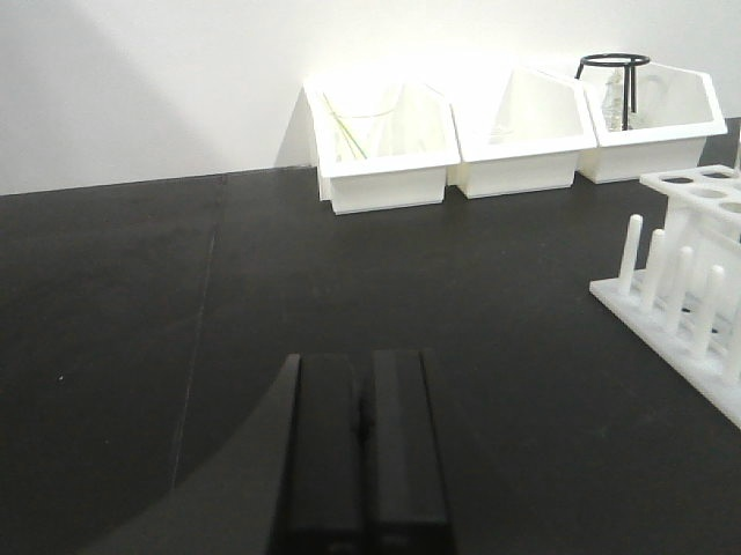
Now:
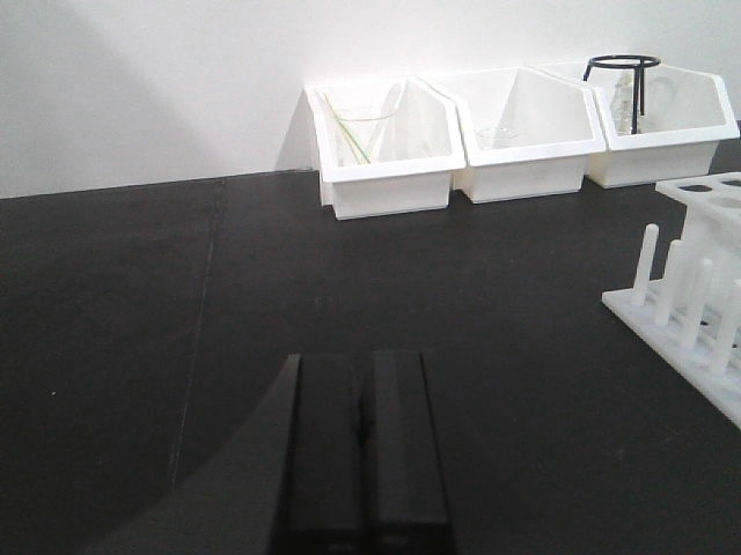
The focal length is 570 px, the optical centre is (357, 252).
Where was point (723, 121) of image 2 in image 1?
[710, 118]
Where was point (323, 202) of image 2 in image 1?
[322, 198]
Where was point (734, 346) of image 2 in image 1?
[713, 331]
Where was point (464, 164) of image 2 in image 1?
[459, 160]
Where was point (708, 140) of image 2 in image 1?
[695, 136]
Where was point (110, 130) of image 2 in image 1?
[113, 127]
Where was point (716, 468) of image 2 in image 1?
[693, 445]
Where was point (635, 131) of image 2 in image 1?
[625, 127]
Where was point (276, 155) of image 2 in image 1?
[275, 152]
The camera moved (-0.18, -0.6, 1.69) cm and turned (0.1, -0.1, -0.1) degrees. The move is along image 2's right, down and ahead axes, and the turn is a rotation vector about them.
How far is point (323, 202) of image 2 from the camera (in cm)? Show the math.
Same point in image 1: (322, 198)
Lens distortion: small
Without the rotation = (322, 198) rotated by (-0.1, 0.1, 0.1) degrees = (323, 199)
Parallax in y = 199 − 202 = -3 px, too small to triangulate
Depth ≈ 68.7 cm
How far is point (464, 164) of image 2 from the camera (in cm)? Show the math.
Same point in image 1: (459, 160)
Lens distortion: small
Without the rotation = (459, 160) rotated by (-0.1, 0.1, 0.1) degrees = (460, 161)
Parallax in x = 460 − 464 = -4 px, too small to triangulate
Depth ≈ 61.6 cm
